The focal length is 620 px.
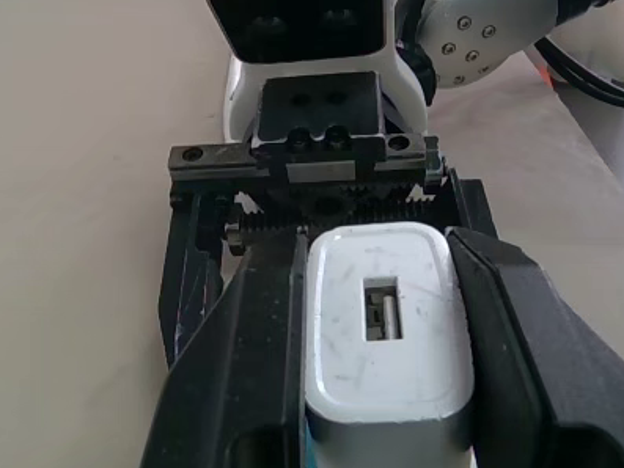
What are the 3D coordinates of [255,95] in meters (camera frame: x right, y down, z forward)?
(-0.017, -0.042, 0.188)

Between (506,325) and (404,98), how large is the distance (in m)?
0.126

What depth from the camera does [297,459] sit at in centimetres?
6.5

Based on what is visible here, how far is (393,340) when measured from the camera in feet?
0.260

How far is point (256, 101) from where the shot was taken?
19.0 centimetres

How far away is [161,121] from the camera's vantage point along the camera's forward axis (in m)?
0.296

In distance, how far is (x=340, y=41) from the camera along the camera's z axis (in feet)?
0.515

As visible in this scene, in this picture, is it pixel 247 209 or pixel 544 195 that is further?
pixel 544 195

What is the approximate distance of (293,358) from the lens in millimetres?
70

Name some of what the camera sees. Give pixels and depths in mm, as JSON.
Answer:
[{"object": "charger", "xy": [389, 349], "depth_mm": 78}]

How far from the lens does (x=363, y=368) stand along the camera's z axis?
7.7 cm

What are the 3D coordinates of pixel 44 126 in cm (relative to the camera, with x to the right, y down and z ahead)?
(-13.1, -5.3, 30.1)

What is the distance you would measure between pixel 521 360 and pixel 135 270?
0.169 metres

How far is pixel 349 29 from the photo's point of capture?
0.492ft

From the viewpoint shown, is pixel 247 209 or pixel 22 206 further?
pixel 22 206

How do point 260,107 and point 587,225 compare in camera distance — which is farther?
point 587,225

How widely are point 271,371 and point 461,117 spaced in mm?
239

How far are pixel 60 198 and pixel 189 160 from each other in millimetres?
111
